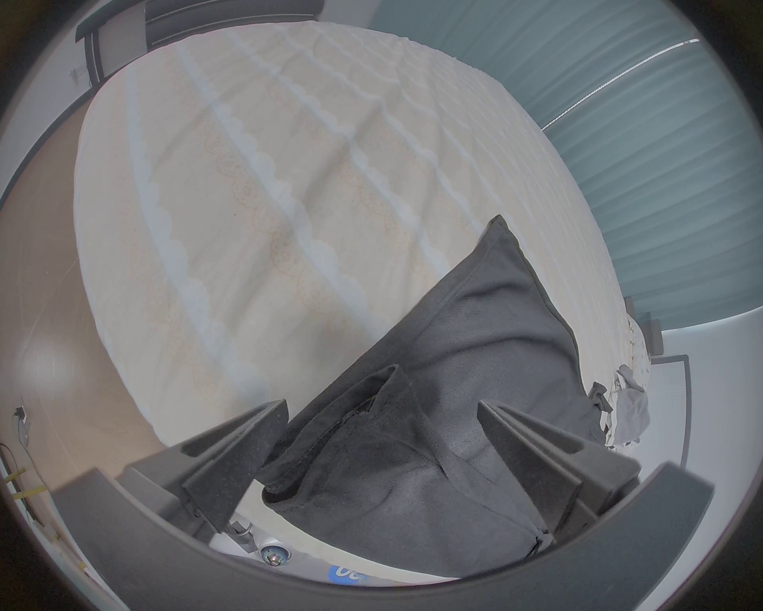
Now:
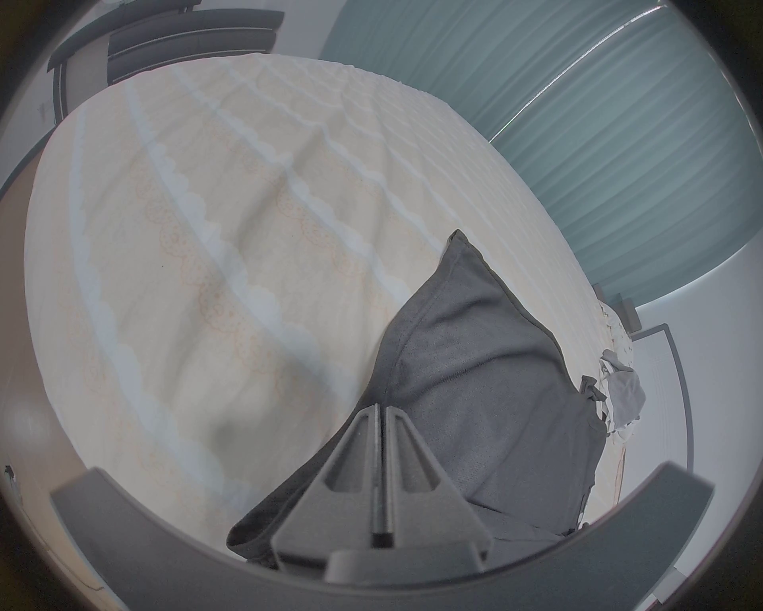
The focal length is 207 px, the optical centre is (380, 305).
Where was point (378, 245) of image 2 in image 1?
[425, 219]
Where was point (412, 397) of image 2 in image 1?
[438, 356]
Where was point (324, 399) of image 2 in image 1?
[365, 342]
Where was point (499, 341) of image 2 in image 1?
[521, 325]
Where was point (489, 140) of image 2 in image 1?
[541, 128]
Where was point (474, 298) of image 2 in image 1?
[504, 281]
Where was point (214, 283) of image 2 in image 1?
[283, 233]
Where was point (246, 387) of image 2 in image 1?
[303, 323]
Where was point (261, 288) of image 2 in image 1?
[324, 243]
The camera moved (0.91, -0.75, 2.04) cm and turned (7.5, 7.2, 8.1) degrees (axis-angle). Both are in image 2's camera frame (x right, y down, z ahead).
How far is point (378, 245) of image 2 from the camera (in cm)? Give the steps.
Match in image 1: (425, 219)
Lens distortion: small
With the camera's turn undone = (425, 219) rotated by (-7.5, -7.2, -8.1) degrees = (387, 247)
Parallax in x = 387 - 378 = 9 px, too small to triangulate
Depth ~ 15.4 cm
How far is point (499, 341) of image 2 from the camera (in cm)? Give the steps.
Match in image 1: (521, 325)
Lens distortion: too large to triangulate
Depth ~ 17.2 cm
